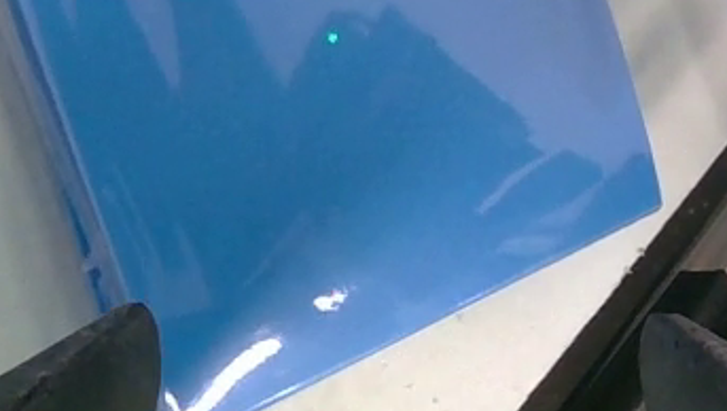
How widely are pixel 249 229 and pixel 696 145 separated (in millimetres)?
184

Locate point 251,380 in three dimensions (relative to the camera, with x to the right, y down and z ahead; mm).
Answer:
(-23, 36, 189)

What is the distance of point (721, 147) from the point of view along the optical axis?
320 millimetres

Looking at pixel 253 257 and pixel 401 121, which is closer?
pixel 253 257

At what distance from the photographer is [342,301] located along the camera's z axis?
0.661ft

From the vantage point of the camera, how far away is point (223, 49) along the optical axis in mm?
193

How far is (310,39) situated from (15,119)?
6.5cm

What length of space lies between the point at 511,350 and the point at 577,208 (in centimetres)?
4.5

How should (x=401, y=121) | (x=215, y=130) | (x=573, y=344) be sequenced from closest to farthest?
1. (x=215, y=130)
2. (x=401, y=121)
3. (x=573, y=344)

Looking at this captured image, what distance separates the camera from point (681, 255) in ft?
1.016

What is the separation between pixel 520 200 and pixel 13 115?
123 millimetres

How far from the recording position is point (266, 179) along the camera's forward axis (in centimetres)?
19.5

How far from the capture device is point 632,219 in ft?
0.840

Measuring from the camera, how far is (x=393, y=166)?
0.702 feet

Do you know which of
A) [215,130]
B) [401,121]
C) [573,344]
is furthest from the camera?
[573,344]

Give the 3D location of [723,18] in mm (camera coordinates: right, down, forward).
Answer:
(129, -67, 321)

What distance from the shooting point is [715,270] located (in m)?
0.317

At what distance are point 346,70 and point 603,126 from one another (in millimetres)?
84

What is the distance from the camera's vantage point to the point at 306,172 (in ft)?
0.659

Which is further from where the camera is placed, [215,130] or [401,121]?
[401,121]

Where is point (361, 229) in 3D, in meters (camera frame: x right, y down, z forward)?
(0.000, 0.006, 0.207)

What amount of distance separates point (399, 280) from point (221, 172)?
49 mm
